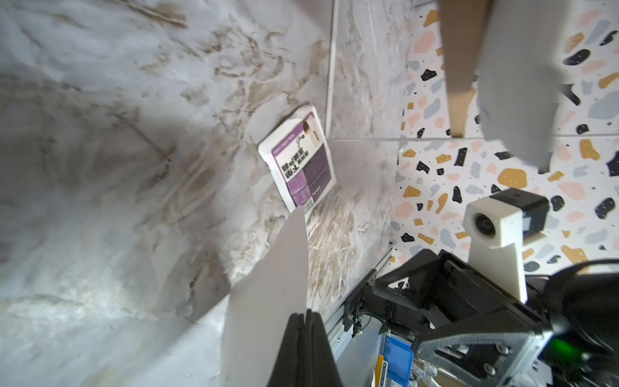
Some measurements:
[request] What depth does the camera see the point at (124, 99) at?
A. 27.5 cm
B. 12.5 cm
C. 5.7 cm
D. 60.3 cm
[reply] B
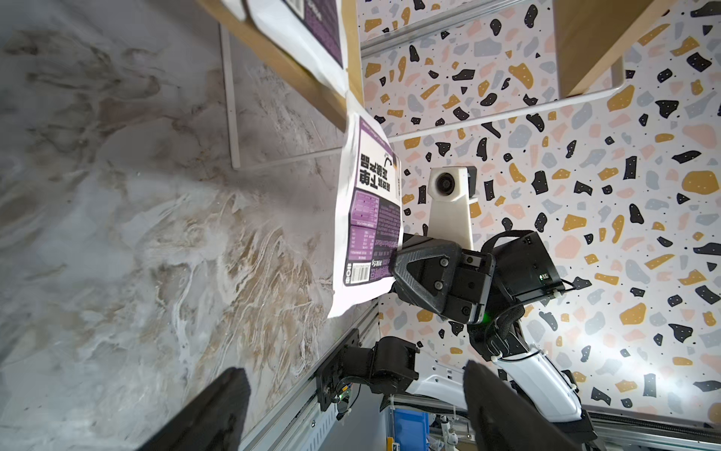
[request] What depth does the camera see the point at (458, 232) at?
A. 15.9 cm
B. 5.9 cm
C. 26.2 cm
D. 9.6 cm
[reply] C
